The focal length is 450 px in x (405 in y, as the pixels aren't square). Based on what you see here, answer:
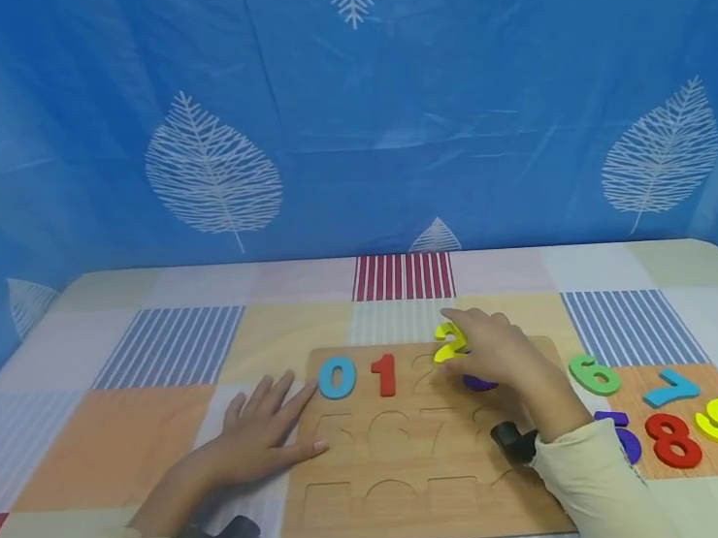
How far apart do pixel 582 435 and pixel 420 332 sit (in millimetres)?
275

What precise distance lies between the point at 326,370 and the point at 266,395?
0.071 meters

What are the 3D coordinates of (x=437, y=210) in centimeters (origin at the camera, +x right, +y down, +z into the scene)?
(12.1, -9.9, 68.6)

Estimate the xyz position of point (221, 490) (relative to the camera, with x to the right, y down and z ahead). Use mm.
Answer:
(-126, 228, 439)

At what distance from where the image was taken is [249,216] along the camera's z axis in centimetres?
67.0

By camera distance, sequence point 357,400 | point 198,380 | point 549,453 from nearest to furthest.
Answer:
point 549,453 → point 357,400 → point 198,380

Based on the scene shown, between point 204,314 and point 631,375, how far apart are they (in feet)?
1.784

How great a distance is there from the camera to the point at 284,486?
0.438m

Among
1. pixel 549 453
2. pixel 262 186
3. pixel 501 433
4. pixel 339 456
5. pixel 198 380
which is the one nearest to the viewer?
pixel 549 453

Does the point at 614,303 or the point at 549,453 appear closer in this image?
the point at 549,453

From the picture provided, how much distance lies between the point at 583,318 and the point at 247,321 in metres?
0.444

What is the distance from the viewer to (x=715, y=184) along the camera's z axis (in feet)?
2.032

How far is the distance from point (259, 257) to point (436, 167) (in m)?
0.305

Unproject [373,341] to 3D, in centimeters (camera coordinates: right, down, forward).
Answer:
(2.0, 10.1, 57.4)

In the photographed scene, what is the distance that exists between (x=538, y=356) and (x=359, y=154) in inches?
14.60

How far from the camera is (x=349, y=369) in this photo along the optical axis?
0.534m

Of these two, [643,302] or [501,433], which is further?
[643,302]

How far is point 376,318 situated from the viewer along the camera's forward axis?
0.606 metres

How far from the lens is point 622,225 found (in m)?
0.700

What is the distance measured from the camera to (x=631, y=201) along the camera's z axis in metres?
0.661

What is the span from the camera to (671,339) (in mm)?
526

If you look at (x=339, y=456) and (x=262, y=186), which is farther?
(x=262, y=186)

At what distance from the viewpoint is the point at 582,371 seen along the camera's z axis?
497 mm
